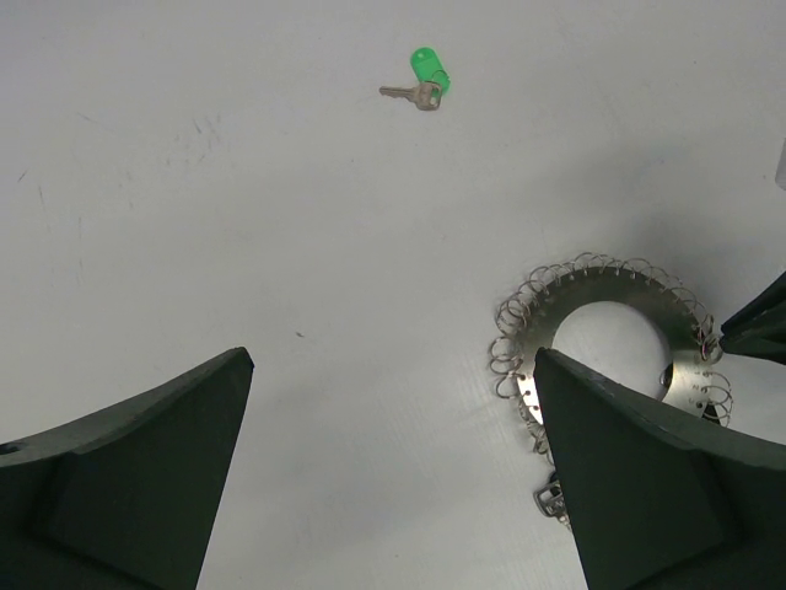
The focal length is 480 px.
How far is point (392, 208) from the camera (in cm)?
38.6
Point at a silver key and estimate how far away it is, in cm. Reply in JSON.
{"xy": [426, 95], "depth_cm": 40.2}
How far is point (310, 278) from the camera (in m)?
0.38
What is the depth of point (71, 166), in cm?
41.4
